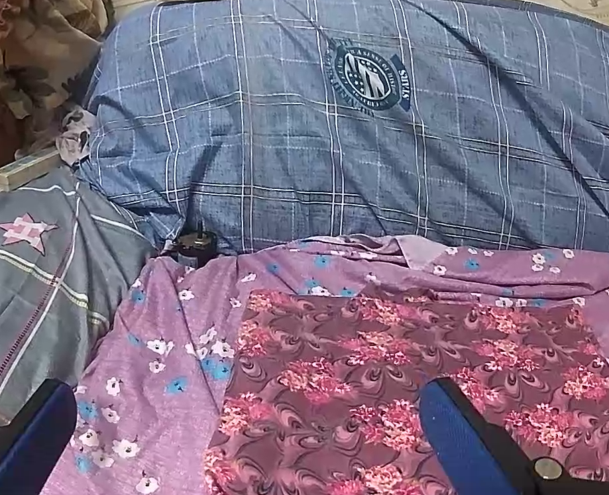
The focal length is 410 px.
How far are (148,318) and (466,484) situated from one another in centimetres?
46.1

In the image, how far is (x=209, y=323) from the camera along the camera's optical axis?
481 mm

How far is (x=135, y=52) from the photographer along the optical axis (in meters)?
0.641

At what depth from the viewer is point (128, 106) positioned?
25.30 inches

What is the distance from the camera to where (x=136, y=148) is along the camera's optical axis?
656 mm

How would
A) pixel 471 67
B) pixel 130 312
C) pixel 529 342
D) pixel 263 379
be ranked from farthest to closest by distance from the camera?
pixel 471 67, pixel 130 312, pixel 529 342, pixel 263 379

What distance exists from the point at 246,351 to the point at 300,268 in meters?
0.209

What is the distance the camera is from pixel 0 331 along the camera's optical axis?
353mm

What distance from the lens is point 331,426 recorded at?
0.335m

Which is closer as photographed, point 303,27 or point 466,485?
point 466,485

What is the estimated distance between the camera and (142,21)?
65.1cm

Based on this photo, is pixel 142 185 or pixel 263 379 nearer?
pixel 263 379

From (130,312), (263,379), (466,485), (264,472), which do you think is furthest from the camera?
(130,312)

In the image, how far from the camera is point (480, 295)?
518 mm

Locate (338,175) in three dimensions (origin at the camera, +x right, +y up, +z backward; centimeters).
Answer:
(5.5, 11.1, -63.1)

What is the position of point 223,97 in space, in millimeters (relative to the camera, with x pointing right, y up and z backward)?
(-130, 253, -644)

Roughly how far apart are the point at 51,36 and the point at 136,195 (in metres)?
0.364

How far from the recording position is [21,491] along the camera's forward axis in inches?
2.36

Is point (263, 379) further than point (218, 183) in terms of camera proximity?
No

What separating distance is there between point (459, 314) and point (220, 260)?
14.54 inches

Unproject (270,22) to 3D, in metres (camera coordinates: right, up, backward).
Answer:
(-0.048, 0.385, -0.622)

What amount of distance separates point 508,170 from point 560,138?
11.8 cm

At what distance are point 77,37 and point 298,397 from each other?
0.742 metres
